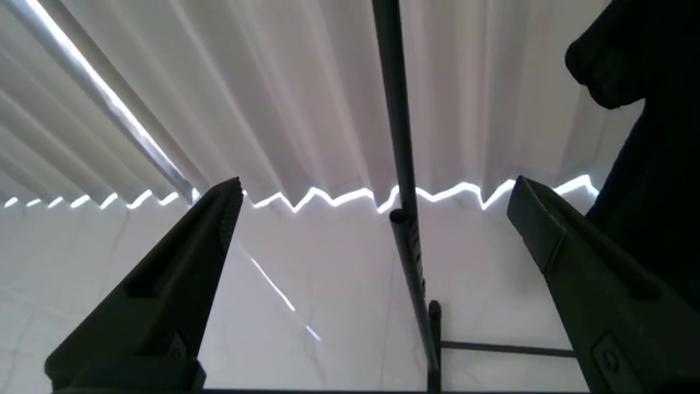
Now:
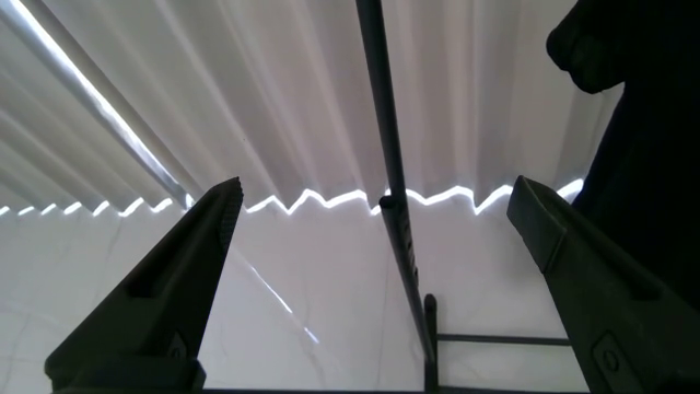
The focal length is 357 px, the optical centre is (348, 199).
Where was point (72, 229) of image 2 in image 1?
[78, 222]
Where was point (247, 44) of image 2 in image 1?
[258, 42]
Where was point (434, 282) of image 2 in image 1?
[439, 287]
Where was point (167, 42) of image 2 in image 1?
[177, 38]
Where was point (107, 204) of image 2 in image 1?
[116, 196]
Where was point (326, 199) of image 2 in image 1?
[332, 198]
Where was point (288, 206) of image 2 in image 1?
[293, 204]
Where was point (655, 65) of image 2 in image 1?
[681, 83]
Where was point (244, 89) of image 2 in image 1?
[253, 87]
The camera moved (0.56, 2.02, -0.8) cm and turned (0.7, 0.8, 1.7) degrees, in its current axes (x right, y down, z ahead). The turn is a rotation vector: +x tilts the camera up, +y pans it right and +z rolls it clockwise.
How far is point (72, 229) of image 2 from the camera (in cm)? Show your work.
Same point in image 1: (78, 222)
Lens distortion: small
Corrected for the turn = (78, 222) rotated by (-0.7, -0.8, -1.7) degrees = (71, 235)
Shift in y = 235 - 229 = 6 px, too small to triangulate
Depth by eye ≈ 164.7 cm
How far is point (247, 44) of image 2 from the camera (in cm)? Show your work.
Same point in image 1: (258, 42)
Lens distortion: small
Corrected for the turn = (258, 42) rotated by (-0.7, -0.8, -1.7) degrees = (249, 49)
Shift in y = 49 - 44 = 5 px, too small to triangulate
Depth by eye ≈ 99.3 cm
